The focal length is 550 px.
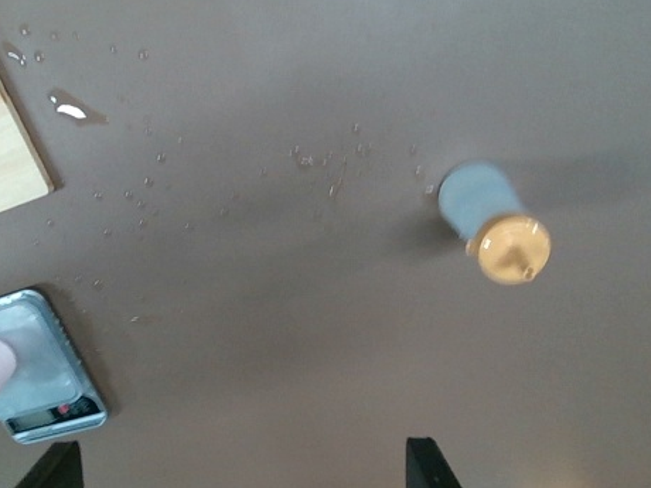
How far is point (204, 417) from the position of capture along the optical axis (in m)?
0.702

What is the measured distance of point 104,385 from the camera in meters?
0.691

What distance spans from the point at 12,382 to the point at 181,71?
0.438 m

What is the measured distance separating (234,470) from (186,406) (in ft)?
0.382

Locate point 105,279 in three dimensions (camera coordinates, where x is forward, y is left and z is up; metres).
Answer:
(0.635, 0.263, -0.042)

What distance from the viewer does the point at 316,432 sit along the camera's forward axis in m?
0.700

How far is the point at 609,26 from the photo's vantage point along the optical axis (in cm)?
51.9

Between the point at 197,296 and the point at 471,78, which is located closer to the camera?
the point at 471,78

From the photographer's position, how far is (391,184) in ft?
1.905

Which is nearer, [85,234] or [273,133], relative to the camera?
[273,133]

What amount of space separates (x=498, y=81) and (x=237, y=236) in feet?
1.022

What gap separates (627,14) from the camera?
51.5 centimetres

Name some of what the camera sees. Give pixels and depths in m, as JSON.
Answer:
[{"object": "sauce", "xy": [496, 219], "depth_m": 0.437}]

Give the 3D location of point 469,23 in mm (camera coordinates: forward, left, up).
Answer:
(522, -133, 206)

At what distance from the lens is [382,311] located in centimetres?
63.5

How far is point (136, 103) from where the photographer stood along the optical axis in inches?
22.03

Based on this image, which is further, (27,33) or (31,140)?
(31,140)

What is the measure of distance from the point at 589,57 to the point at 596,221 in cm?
16.5
